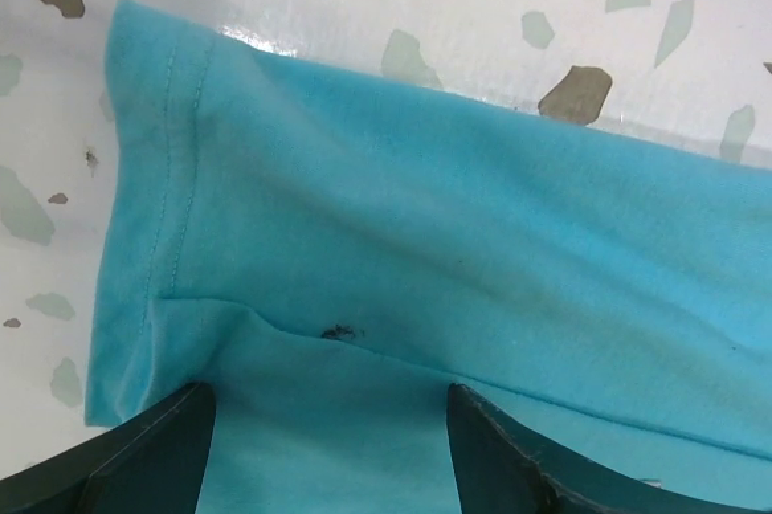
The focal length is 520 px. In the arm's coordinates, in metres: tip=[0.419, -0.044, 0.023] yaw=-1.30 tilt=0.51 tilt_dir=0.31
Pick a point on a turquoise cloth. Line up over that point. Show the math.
Turquoise cloth: at (338, 244)
Spot straight below the gripper: (329, 384)
Offset right in the image ≈ 0.003 m
Offset up in the image ≈ 0.042 m
Image right, in the arm's axes = (cos(yaw), sin(yaw)) = (cos(-1.30), sin(-1.30)) = (0.267, -0.964)
Image up, in the arm's axes = (-sin(yaw), cos(yaw)) = (0.964, 0.267)
Move = offset right * image right + offset up * image up = 0.003 * (0.267, -0.964) + 0.042 * (0.964, 0.267) = (0.041, 0.008) m
Target = tip + move = (0.419, -0.044) + (0.041, 0.008) = (0.460, -0.036) m
Distance to move = sqrt(0.041^2 + 0.008^2) = 0.042 m
Already lined up (within 0.02 m)? 0.042 >= 0.02, so no
